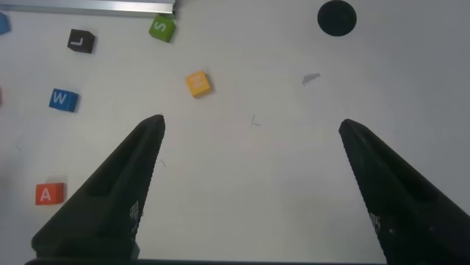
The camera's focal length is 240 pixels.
Should the camera swing right or left to bring the block at column 49, row 191 toward the centre of the view?
=> left
Looking at a transparency of this image from the side where it reads correctly, is the green tile at column 162, row 29 to the left or right?
=> left
Spin the picture half a turn in its own plane. Which side of the block at column 49, row 191 is the yellow tile at column 196, row 80 on then, left or right?
=> left
